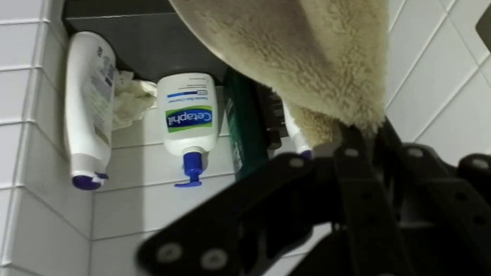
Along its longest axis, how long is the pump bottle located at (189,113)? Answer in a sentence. Measured along its longest side, the pump bottle located at (189,113) is about 7.8in.
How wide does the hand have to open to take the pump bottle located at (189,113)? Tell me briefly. The pump bottle located at (189,113) measures 3.6in across.
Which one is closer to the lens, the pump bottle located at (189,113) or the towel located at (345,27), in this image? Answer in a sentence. Between the pump bottle located at (189,113) and the towel located at (345,27), the lens is nearest to the towel.
